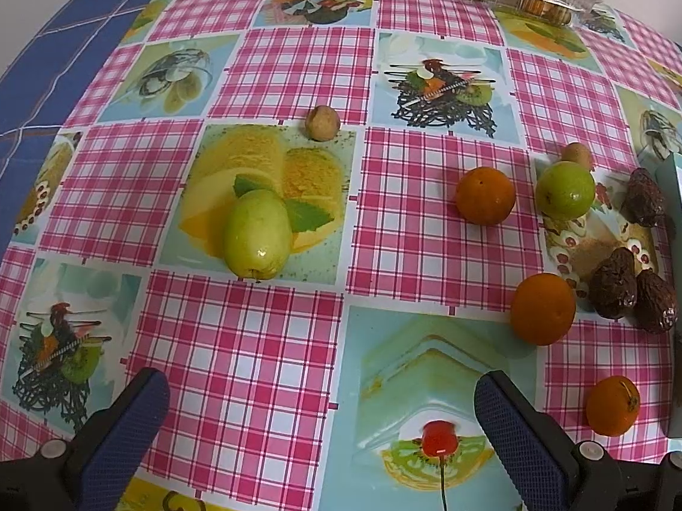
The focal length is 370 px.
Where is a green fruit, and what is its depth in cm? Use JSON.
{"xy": [257, 237], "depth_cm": 17.8}
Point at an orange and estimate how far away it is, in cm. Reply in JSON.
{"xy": [543, 301], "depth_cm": 15.8}
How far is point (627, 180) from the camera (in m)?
0.21
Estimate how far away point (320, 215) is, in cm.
21.8
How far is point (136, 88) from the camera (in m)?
0.28
